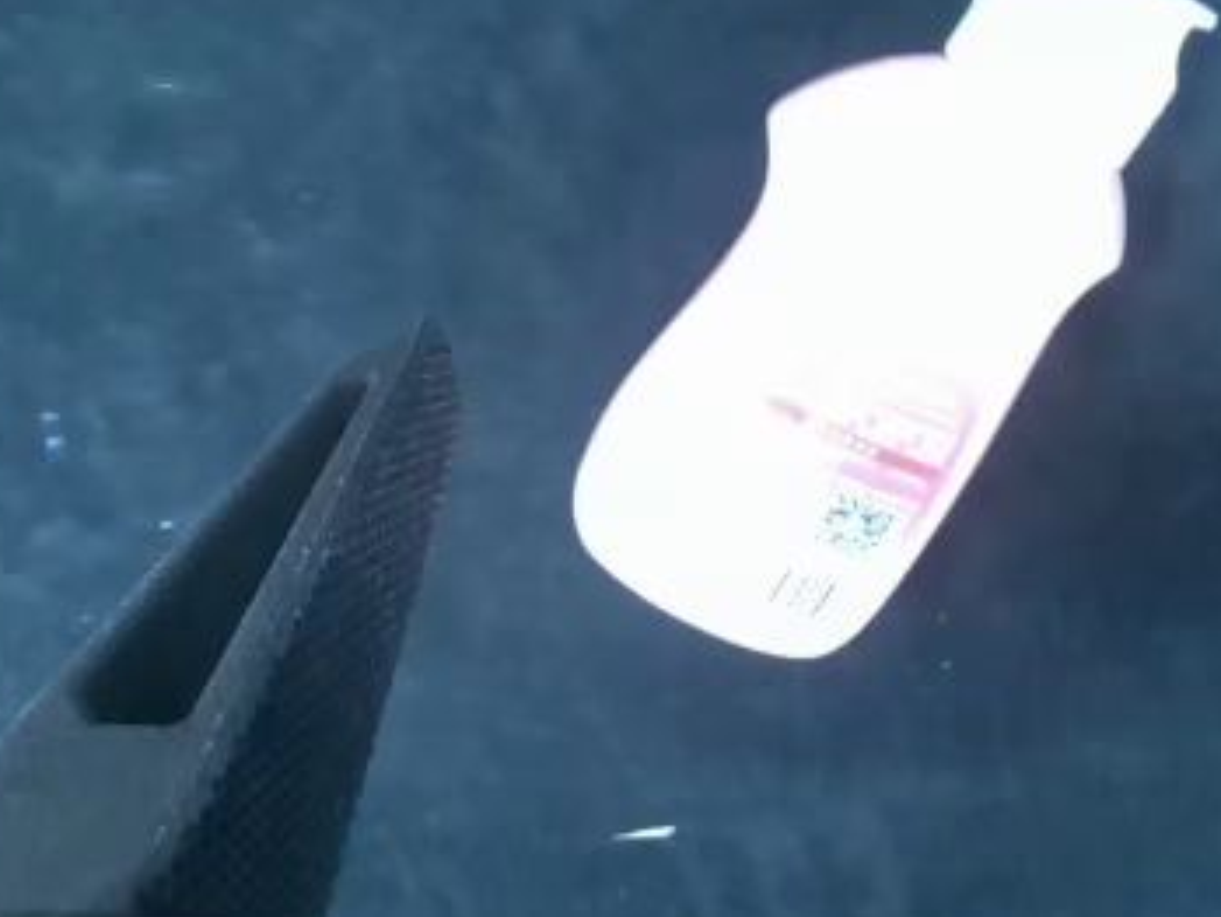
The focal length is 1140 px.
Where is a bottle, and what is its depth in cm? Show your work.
Pixel: (806, 414)
Opposite edges: (757, 209), (1032, 362)
Apparent size = √((1032 - 757)² + (362 - 209)²) = 315 px
Physical size ≈ 4.3 cm
Depth = focal length × physical size / apparent size = 1140 × 4.3 / 315 = 15.6 cm
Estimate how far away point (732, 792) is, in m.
0.242
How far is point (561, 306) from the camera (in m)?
0.187
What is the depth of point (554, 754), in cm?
24.3
